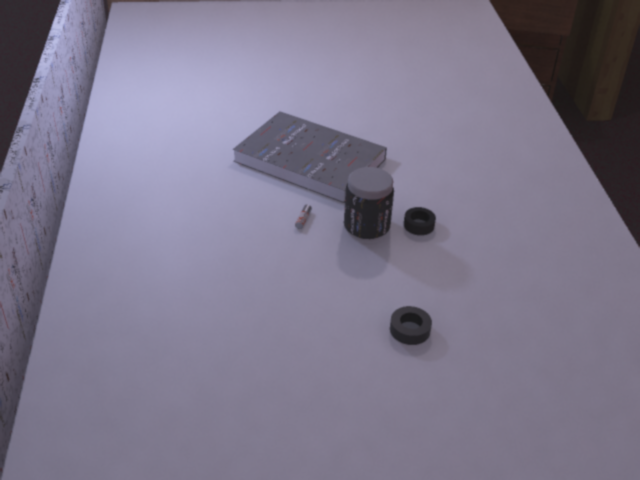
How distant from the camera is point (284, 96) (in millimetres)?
1656

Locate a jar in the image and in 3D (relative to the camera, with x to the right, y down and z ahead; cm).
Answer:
(368, 203), at (7.5, -5.6, 126.3)

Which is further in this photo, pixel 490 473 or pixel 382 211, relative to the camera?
pixel 382 211

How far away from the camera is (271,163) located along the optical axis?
1.43 meters

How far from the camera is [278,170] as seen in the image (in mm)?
1428

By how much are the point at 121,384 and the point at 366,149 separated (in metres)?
0.63

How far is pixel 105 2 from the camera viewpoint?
3.42 meters

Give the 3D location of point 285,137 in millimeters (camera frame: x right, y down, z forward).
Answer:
(-63, -186, 1490)

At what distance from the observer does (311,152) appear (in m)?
1.46

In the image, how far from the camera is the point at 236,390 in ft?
3.51

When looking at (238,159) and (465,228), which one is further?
(238,159)

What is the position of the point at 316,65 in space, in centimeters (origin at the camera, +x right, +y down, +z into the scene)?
(-0.8, -37.4, 176.1)

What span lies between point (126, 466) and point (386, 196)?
0.56 metres

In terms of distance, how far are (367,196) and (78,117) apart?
687mm

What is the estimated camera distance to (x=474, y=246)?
1310mm

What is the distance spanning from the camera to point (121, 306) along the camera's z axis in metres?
1.18

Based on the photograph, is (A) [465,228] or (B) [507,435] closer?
(B) [507,435]

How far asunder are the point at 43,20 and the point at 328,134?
2.20 metres
